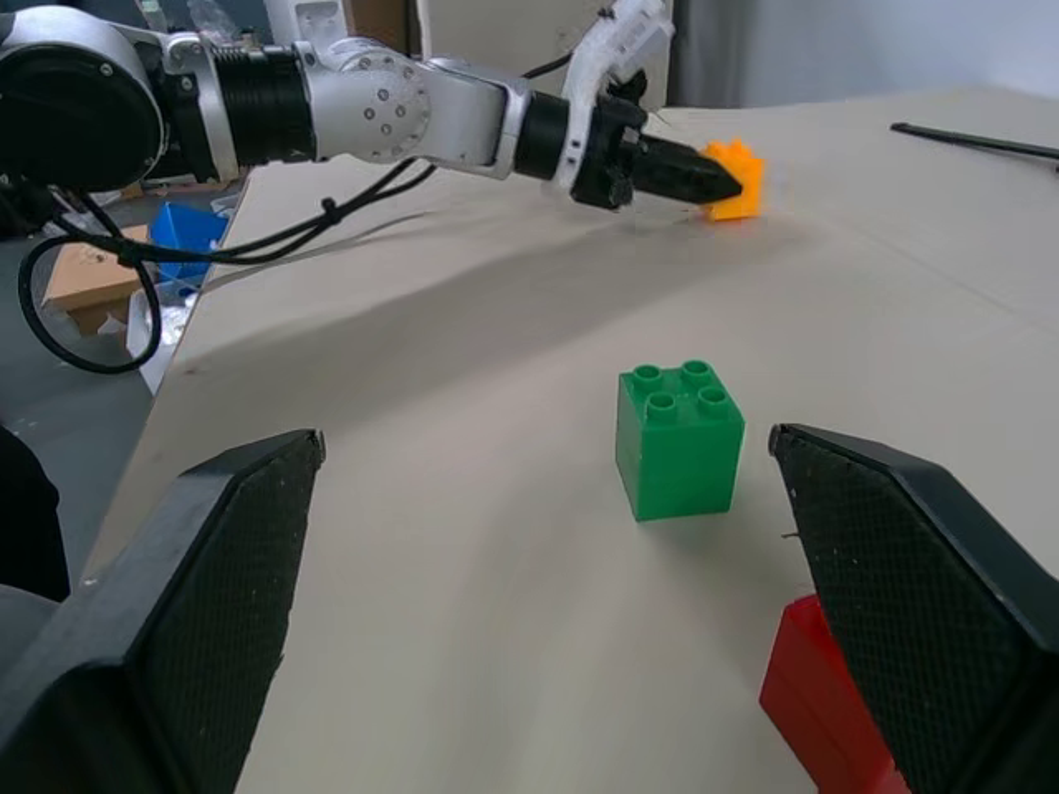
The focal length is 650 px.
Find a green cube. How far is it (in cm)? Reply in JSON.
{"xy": [682, 422], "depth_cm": 19.3}
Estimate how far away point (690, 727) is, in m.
0.154
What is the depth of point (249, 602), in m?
0.073
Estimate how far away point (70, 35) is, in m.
0.256
